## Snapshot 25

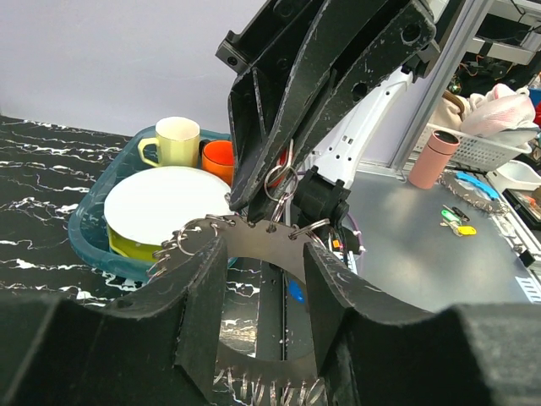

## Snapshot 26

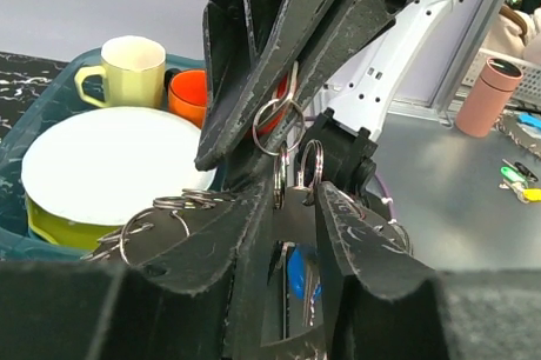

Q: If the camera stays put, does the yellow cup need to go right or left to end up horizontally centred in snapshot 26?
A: right
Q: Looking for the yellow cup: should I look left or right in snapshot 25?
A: left
